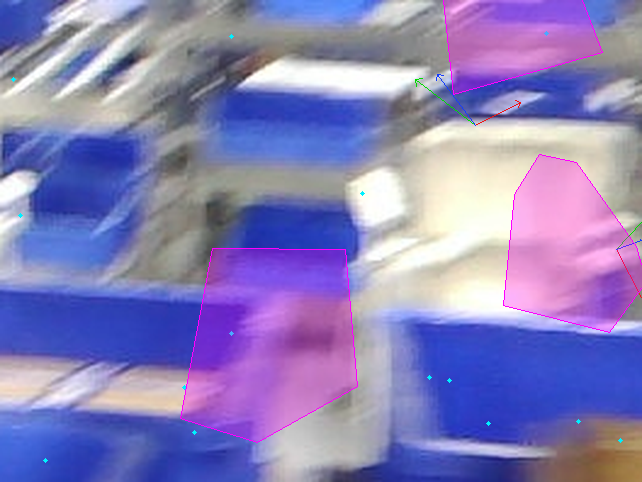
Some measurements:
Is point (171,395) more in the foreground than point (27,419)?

No

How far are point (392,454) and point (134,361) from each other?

38.4 centimeters

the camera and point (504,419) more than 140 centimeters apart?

No

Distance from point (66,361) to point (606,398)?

43.8 centimeters

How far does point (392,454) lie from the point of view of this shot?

65.8 centimeters

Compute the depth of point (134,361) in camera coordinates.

99.0 centimeters

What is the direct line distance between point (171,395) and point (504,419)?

27.9 centimeters

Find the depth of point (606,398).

99.2 centimeters

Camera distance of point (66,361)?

98.7 centimeters

